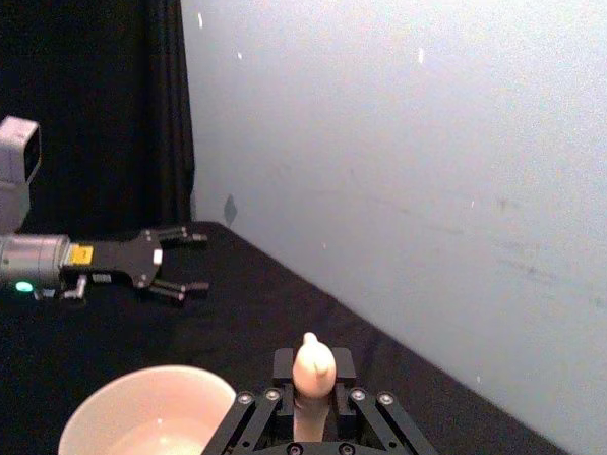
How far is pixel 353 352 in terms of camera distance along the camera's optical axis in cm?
50.5

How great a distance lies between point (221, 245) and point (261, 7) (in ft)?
1.47

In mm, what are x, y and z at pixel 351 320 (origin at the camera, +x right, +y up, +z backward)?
(69, -134, -578)

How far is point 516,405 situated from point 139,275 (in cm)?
42.1

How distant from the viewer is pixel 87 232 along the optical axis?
3.123 feet

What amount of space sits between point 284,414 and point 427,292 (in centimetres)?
40.6

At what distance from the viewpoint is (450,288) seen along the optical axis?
1.546 feet

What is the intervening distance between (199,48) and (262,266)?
52.5 cm

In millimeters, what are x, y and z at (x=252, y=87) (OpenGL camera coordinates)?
(-95, 261, -746)

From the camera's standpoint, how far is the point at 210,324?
547mm

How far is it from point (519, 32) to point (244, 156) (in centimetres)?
54.7

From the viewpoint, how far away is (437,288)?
1.595ft

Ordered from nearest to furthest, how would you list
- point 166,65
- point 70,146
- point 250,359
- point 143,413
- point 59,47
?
point 143,413, point 250,359, point 59,47, point 70,146, point 166,65

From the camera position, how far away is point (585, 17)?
32.8cm

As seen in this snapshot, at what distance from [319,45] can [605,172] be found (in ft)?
1.32

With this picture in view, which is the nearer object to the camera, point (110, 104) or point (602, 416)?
point (602, 416)

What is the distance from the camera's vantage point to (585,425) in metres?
0.37

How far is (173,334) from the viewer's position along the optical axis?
20.40 inches

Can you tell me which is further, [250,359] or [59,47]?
[59,47]

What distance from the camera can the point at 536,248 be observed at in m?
0.39

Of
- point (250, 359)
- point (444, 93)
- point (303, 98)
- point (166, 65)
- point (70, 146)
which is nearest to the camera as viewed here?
point (444, 93)

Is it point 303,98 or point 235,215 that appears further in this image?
point 235,215

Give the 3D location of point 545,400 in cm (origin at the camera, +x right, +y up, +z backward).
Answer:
(24.3, -17.4, -40.1)
